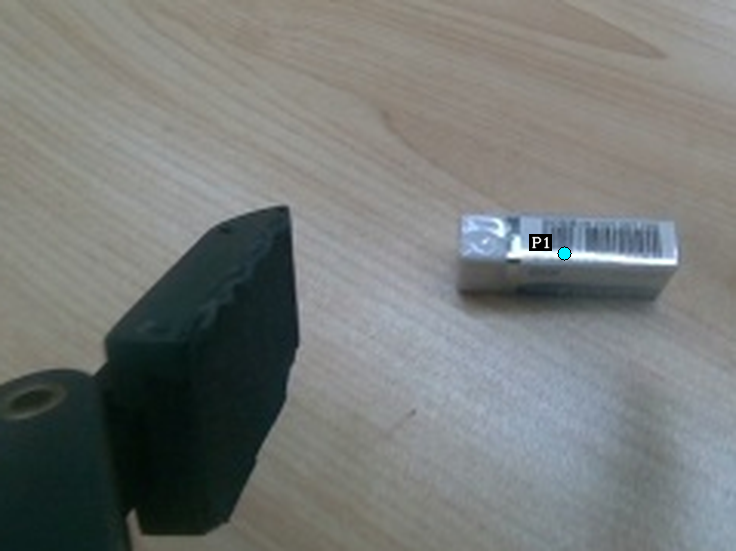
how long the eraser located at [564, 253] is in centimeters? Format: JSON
{"value_cm": 4.3}
